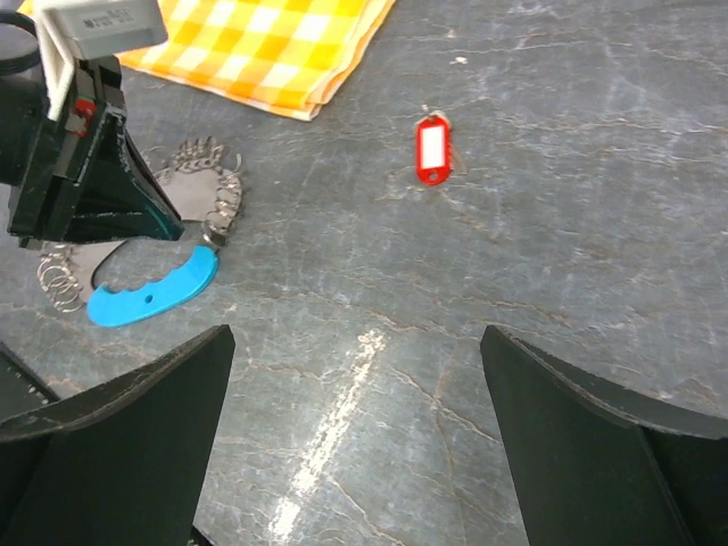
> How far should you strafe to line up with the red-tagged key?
5.0 centimetres to the right.
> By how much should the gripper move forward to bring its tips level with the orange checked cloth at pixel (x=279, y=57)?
28.3 centimetres.
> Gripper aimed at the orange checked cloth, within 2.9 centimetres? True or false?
False.
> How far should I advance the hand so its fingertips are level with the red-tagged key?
16.8 centimetres.
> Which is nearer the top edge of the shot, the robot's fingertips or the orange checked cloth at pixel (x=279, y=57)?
The orange checked cloth at pixel (x=279, y=57).
